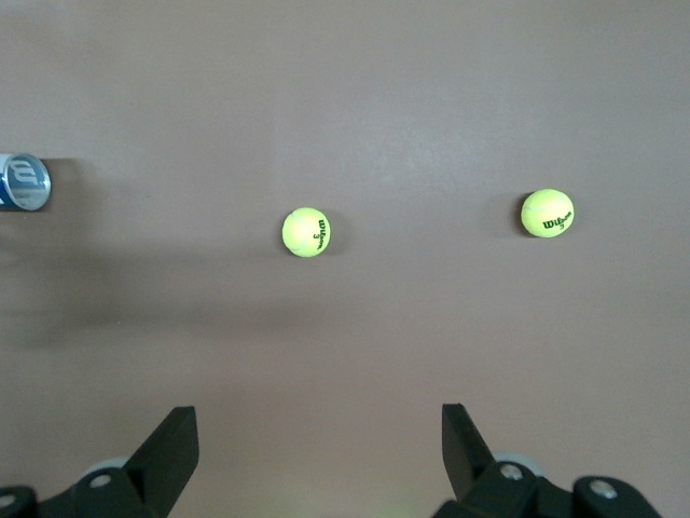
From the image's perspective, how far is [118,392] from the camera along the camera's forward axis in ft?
2.146

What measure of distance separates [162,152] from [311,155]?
21.5 centimetres

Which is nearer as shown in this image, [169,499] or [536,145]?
[169,499]

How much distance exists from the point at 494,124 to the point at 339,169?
233mm

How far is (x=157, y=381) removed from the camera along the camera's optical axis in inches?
25.69

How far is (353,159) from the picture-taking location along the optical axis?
0.605m

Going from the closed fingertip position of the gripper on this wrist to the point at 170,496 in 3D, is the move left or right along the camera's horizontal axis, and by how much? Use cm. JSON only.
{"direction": "left", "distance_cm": 4.3}

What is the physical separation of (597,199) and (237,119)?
1.778 feet

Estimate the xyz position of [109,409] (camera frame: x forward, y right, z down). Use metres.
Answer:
(0.658, -0.379, 0.237)

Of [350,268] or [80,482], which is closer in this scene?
[80,482]

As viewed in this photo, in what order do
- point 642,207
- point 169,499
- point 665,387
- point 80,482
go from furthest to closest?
point 665,387 > point 642,207 > point 169,499 > point 80,482

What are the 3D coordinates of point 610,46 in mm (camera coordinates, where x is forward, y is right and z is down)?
(584, 372, -302)

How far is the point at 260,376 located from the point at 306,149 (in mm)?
354

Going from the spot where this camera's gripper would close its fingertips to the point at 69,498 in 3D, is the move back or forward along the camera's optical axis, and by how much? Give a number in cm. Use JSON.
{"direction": "back", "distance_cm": 6.3}

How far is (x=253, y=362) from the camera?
25.59 inches

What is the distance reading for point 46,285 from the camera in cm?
62.6

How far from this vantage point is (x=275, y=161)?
604 millimetres

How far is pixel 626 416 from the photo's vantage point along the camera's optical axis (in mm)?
673

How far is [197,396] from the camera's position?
2.157 ft

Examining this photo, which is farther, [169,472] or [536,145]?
[536,145]

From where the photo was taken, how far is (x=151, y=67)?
58.0 cm

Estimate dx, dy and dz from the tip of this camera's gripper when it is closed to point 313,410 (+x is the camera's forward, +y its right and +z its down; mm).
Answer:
(500, -44, 179)

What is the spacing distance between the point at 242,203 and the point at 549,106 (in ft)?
1.531

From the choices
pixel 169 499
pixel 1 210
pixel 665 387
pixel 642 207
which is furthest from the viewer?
pixel 665 387

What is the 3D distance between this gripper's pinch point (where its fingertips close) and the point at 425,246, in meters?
0.486

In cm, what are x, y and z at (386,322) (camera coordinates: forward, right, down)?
(64.3, 6.0, 9.4)

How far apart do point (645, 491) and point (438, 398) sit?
39.3 centimetres
